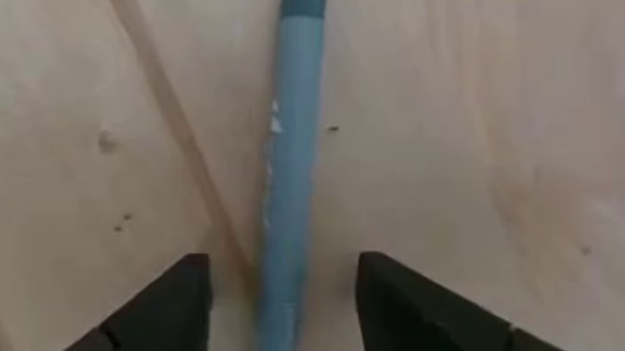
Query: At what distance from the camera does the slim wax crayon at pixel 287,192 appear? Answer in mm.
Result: Approximately 101 millimeters.
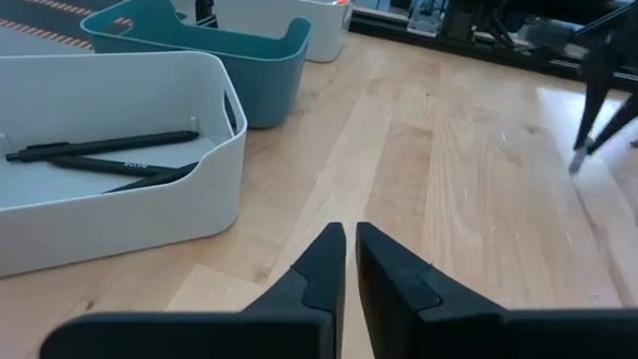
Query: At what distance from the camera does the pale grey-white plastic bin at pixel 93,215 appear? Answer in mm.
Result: Approximately 194 millimeters.
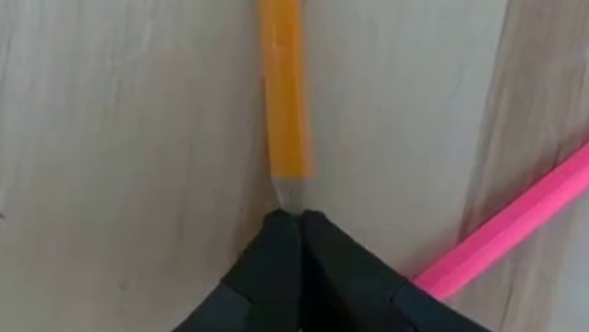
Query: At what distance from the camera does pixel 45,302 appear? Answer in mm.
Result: Approximately 90 millimeters.
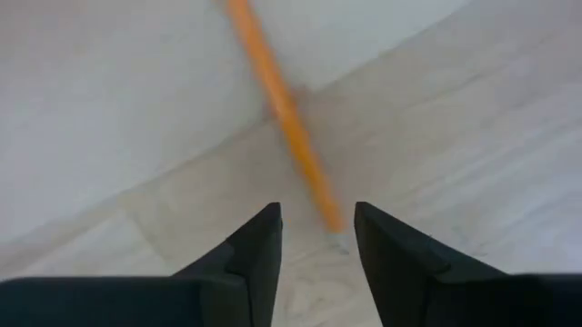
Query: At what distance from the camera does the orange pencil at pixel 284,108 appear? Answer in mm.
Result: Approximately 113 millimeters.
